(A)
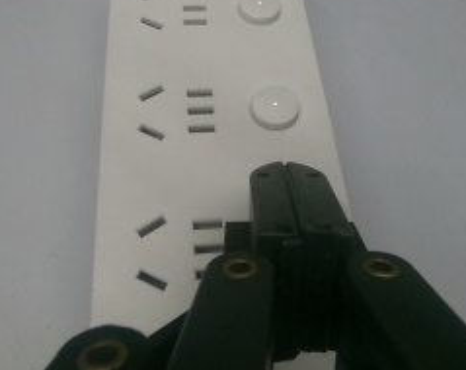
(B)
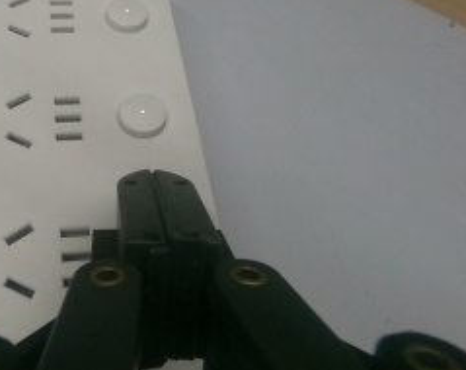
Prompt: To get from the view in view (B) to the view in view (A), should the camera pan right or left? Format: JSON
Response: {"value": "left"}

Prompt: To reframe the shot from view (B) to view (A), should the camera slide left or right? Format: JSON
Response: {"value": "left"}

